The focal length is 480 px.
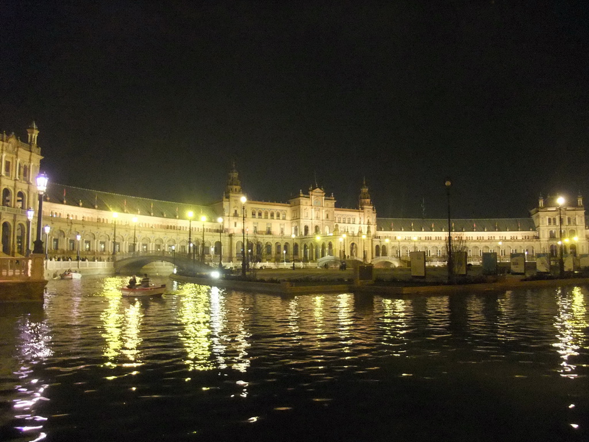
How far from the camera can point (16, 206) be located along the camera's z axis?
67000mm

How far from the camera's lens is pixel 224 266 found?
2936 inches

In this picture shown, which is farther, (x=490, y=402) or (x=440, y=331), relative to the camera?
(x=440, y=331)

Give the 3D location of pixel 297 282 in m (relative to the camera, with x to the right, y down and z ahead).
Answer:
(0.25, 4.79, 37.47)

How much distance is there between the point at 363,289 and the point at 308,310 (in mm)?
11896

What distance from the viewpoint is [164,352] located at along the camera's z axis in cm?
1216

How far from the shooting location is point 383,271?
6356 centimetres

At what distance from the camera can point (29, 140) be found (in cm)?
7212

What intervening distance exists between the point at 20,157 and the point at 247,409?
7297 centimetres

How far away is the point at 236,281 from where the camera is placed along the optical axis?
3797 centimetres

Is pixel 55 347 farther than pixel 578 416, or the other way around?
pixel 55 347

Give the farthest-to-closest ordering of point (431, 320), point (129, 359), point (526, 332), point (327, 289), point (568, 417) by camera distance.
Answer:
point (327, 289), point (431, 320), point (526, 332), point (129, 359), point (568, 417)

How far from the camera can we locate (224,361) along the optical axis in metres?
11.1

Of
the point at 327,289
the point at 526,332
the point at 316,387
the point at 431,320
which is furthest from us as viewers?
the point at 327,289

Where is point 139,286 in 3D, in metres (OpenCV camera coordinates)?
(-9.58, 4.07, 29.88)

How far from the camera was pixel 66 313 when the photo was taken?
2028cm

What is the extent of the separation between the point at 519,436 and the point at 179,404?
16.9 feet

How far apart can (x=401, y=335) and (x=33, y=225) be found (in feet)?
236

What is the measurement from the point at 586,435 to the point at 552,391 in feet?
6.77

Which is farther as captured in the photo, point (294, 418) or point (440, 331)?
point (440, 331)

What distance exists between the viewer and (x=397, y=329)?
15.7 metres

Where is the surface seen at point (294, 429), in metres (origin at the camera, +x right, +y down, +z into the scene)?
(0.00, 2.97, 6.88)

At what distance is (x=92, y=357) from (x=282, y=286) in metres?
20.7
